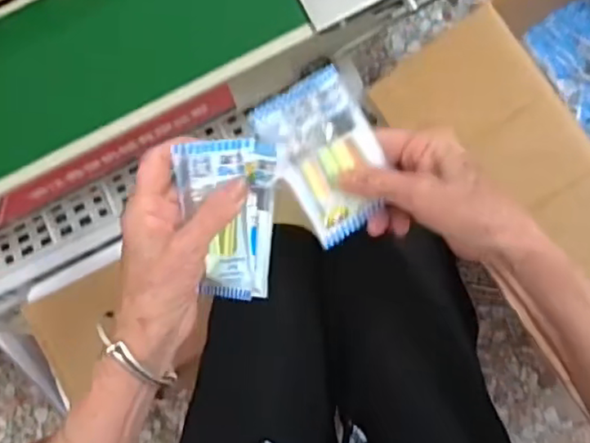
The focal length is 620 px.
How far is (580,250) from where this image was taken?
50.4cm

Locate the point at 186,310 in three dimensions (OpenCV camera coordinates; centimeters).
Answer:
(-6.8, 5.5, 38.6)

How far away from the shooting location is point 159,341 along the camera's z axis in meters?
0.38

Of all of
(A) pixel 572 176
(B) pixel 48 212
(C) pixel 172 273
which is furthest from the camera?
(B) pixel 48 212

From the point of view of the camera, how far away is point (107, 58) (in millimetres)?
760

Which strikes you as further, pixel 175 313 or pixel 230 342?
pixel 230 342

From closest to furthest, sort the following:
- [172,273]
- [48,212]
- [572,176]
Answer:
[172,273] → [572,176] → [48,212]

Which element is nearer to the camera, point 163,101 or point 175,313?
point 175,313

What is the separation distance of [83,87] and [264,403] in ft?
1.58

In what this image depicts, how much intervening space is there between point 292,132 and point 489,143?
207 mm

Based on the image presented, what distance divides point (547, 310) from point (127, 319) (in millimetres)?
252

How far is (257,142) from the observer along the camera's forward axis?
397 millimetres

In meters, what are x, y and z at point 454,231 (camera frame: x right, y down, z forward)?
(0.096, 0.006, 0.373)

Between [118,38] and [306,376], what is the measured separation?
1.539ft

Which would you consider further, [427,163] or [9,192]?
[9,192]

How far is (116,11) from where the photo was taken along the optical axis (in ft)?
2.34

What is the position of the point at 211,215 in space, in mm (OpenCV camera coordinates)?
(-52, -4, 383)

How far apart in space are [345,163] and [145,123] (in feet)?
0.71

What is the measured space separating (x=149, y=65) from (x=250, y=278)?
18.77 inches

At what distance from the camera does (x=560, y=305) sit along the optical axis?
0.36 m

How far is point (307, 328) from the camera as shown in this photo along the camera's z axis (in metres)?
0.53

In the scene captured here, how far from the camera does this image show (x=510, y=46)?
1.671 feet

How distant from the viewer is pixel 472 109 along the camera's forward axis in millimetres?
518
